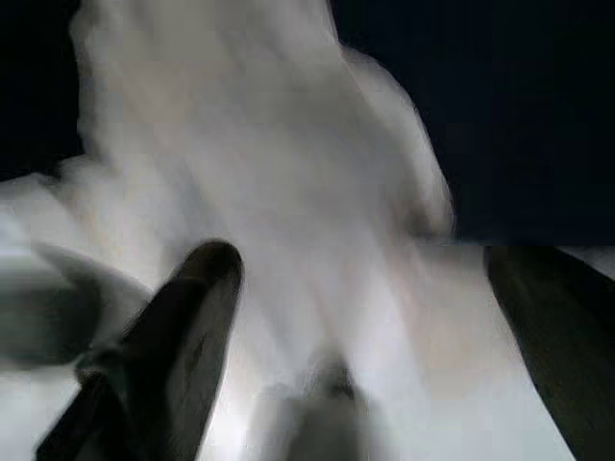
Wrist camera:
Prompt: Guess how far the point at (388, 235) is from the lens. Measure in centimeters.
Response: around 58.6 centimetres

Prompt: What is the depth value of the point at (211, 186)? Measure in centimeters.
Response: around 62.8 centimetres

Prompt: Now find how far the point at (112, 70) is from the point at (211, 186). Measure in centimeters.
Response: around 34.6 centimetres

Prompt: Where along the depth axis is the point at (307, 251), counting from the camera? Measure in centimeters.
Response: around 60.1 centimetres

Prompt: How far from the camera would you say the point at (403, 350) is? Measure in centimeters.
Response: around 57.6 centimetres

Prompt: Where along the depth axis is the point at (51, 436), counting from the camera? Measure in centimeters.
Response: around 6.1 centimetres

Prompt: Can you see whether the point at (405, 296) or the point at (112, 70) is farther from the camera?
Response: the point at (112, 70)

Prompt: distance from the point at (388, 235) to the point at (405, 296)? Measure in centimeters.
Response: around 9.3 centimetres

